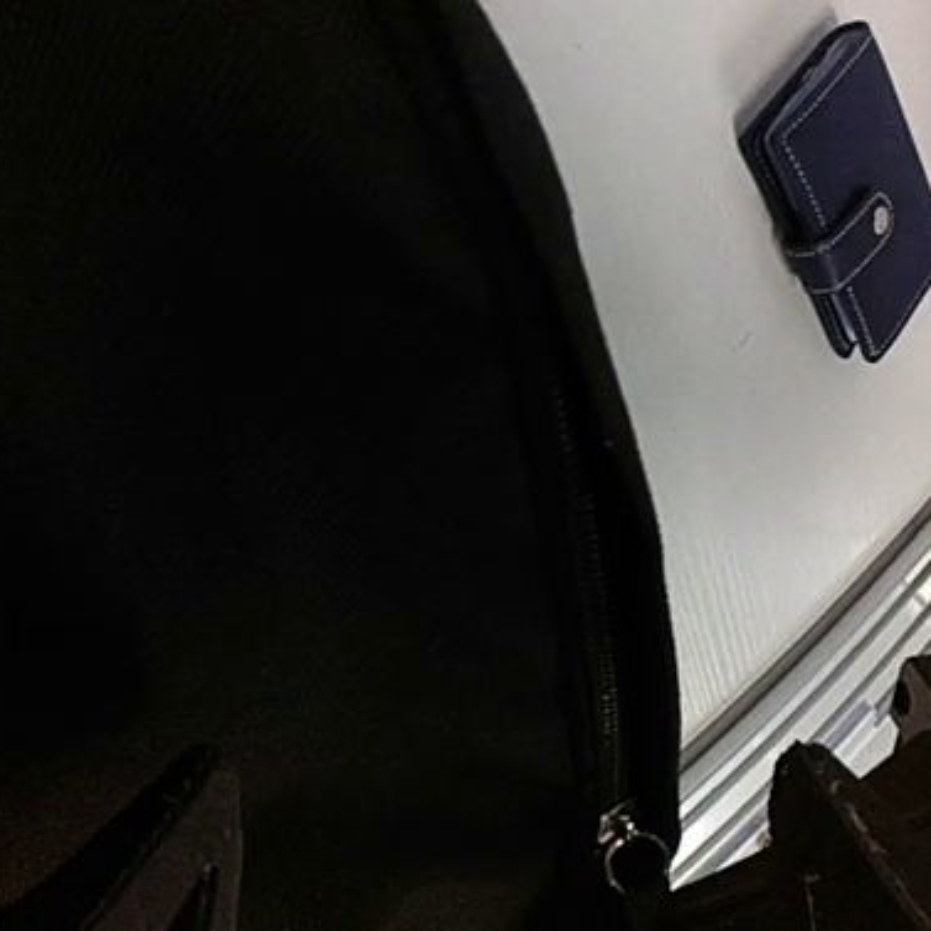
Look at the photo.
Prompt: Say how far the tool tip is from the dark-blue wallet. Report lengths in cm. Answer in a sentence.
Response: That's about 23.2 cm.

